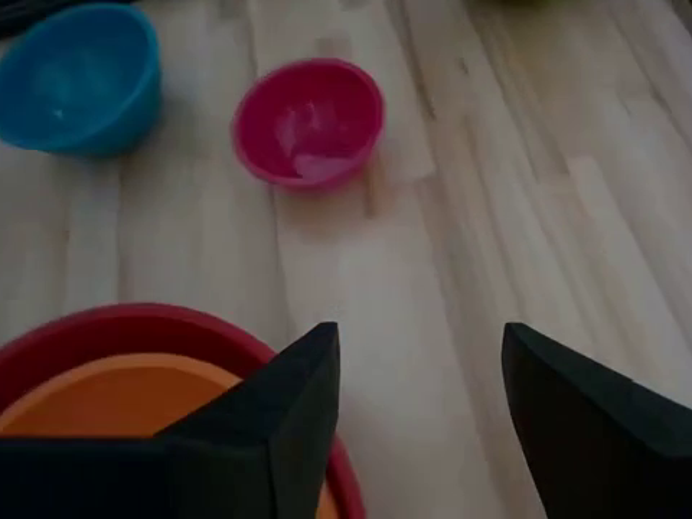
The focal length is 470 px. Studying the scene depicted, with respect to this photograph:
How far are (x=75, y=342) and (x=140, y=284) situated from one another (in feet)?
0.413

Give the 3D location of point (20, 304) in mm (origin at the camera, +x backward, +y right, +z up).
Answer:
(-403, -268, -38)

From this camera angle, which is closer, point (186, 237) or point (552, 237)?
point (552, 237)

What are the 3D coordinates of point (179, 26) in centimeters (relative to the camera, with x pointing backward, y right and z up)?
(-49.7, -17.3, 24.2)

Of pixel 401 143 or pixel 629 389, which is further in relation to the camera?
pixel 401 143

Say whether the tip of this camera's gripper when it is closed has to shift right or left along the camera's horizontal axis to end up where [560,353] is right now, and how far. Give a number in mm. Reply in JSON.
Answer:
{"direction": "right", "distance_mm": 22}

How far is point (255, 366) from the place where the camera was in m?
0.233

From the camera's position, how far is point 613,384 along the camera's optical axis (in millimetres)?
72

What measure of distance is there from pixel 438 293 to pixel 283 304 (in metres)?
0.116

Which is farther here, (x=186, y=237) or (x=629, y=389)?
(x=186, y=237)

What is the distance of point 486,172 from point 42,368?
1.055ft

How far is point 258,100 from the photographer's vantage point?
0.375 m

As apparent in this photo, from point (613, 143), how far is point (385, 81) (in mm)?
197

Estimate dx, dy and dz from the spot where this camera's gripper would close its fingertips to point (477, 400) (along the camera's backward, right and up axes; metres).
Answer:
(-0.193, 0.069, -0.073)

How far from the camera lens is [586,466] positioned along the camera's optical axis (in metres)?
0.068

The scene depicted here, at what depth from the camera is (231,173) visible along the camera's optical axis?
41.1 cm

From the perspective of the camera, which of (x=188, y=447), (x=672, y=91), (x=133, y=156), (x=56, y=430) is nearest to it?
(x=188, y=447)

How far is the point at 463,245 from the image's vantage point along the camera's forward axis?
0.343m

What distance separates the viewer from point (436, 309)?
1.080 feet

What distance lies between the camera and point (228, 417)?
6.4cm

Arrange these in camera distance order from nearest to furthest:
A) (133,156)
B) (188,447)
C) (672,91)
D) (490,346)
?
(188,447) → (490,346) → (672,91) → (133,156)

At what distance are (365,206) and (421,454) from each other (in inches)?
7.34

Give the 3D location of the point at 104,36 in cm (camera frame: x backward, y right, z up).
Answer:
(-44.0, -22.0, 20.4)

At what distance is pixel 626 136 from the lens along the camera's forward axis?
1.146 feet

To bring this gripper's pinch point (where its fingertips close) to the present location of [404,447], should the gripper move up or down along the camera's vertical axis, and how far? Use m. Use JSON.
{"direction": "down", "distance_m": 0.103}

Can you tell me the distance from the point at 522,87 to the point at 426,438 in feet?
0.959

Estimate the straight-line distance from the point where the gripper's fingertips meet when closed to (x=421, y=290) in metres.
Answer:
0.232
